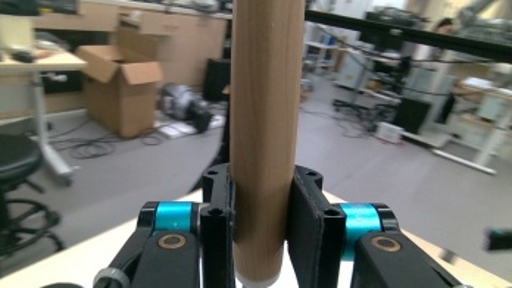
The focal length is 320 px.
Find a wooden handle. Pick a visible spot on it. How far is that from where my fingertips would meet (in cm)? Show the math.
Where the fingertips would meet: pixel (255, 197), depth ≈ 11.4 cm
Wooden handle: pixel (268, 19), depth ≈ 7.7 cm
Ahead = object depth - fingertip depth = 7.7 - 11.4 = -3.7 cm
Right of the fingertips ≈ 0.0 cm
Down from the fingertips ≈ -4.5 cm
Distance = √(ahead² + right² + down²) = √((-3.7)² + 0.0² + (-4.5)²) = 5.8 cm
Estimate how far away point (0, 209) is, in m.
1.095
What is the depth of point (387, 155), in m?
2.800
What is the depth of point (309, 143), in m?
2.761
